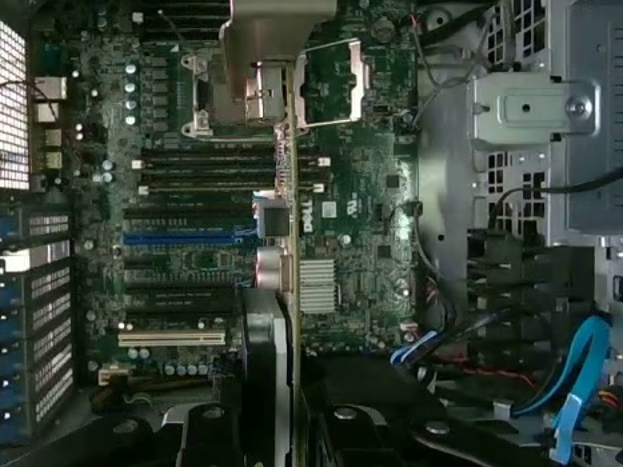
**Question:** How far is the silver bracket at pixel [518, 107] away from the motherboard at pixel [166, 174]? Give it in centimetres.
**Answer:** 26.3cm

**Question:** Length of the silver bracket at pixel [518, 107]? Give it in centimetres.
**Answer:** 8.6cm

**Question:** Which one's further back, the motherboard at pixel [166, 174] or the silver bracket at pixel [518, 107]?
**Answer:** The motherboard

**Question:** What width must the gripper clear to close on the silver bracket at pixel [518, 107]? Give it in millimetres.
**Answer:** 48mm

